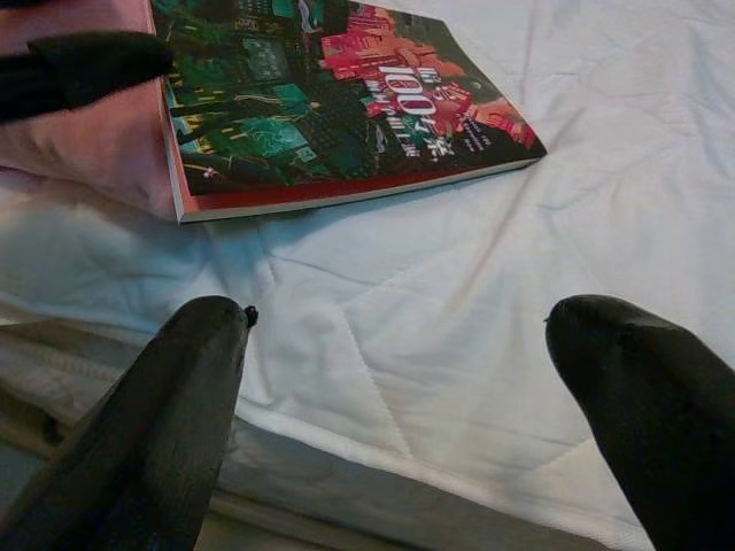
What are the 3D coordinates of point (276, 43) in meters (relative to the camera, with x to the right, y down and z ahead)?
(-0.049, -0.124, 0.252)

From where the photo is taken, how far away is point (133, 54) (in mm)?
160

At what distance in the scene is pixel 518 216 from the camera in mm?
248

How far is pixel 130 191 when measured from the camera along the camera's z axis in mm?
220

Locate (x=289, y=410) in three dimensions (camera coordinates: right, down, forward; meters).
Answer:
(-0.039, 0.070, 0.239)

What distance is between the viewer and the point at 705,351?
2.76 inches

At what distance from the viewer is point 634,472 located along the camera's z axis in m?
0.077

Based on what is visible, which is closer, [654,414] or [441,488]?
[654,414]

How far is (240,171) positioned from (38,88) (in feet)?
0.260

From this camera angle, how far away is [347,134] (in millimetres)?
237

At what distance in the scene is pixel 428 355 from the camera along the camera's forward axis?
22.4 centimetres

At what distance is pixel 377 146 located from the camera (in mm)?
241

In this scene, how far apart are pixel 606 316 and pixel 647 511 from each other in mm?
32

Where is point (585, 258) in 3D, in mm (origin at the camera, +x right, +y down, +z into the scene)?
(108, -7, 232)

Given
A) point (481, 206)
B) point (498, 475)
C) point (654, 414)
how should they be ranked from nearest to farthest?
point (654, 414) → point (498, 475) → point (481, 206)

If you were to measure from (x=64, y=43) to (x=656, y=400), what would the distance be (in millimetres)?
176

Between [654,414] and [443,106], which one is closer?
[654,414]

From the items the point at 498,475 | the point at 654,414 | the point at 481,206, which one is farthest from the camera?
the point at 481,206

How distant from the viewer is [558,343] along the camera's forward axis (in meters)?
0.099

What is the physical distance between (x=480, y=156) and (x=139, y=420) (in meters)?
0.233

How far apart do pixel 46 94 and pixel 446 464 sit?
20.8 cm

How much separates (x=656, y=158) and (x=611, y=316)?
22.6 centimetres

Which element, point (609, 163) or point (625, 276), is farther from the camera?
point (609, 163)
